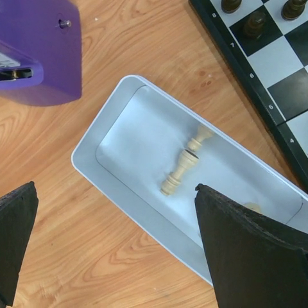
Input: would 1 in of forward travel leave the gripper short of the white tray seen at (99,173)
Format: JSON
Output: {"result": true}
Input: Is the white tray seen at (99,173) leftwards compared to the claw? Format: JSON
Output: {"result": true}
